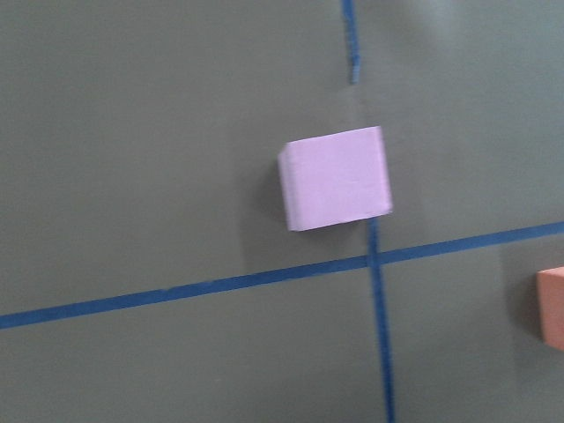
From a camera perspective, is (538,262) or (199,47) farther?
(538,262)

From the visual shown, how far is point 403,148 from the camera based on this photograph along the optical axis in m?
0.339

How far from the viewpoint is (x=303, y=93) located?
1.086ft

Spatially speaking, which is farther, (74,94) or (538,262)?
(538,262)

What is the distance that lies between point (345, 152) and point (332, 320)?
13.7cm

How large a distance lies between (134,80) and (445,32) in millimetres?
259

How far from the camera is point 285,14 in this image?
33.1cm

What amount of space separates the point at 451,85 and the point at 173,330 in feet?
0.992

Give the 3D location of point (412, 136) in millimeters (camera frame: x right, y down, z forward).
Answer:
(109, -64, 340)

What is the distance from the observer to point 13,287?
301 millimetres

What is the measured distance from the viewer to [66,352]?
0.996 feet

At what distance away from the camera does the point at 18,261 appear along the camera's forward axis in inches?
11.89

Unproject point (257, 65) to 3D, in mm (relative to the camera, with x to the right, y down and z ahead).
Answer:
(-19, -118, 327)

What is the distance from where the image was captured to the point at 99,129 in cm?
31.2

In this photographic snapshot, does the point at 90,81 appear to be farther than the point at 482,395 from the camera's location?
No

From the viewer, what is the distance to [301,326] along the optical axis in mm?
324

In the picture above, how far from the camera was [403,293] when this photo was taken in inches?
13.15

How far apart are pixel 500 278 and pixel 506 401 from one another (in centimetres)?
10.2

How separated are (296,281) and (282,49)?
187mm

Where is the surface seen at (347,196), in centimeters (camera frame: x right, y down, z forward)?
(4.4, -1.1, 27.2)

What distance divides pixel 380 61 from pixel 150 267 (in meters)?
0.249
